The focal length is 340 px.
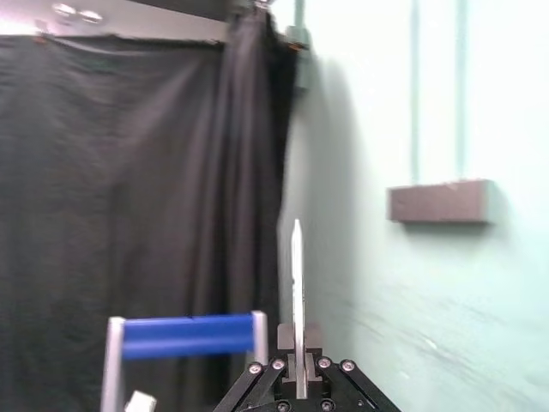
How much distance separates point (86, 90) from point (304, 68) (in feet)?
2.90

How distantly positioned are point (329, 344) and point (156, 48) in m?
1.32

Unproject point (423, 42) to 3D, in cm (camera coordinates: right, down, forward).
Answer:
(36.4, -42.2, 83.7)

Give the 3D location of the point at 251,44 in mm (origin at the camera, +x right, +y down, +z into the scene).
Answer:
(-89, -571, 1147)

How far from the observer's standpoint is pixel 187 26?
53.98 inches

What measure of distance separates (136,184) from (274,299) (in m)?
0.70

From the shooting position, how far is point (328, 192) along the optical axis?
1240mm

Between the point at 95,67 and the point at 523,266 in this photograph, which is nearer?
the point at 523,266

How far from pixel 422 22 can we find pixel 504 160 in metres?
0.43

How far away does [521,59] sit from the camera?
62.1cm

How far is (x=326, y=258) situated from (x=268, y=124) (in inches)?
20.54

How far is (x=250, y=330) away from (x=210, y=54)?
112.5 cm

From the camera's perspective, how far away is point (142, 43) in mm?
1342

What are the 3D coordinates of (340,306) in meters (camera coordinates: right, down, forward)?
(0.212, 0.325, 1.150)

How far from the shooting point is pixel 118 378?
1.989 feet

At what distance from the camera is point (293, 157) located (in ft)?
5.00

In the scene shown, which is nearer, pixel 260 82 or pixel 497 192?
pixel 497 192

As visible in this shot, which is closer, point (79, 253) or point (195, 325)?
point (195, 325)

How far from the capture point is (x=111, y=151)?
1.31 meters

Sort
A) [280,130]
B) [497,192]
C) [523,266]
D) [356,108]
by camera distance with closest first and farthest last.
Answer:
[523,266], [497,192], [356,108], [280,130]

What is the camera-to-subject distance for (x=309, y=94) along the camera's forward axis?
1399 mm

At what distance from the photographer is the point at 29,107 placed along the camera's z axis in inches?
51.59

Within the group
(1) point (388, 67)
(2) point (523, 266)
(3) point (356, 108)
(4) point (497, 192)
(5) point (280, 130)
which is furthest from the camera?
(5) point (280, 130)
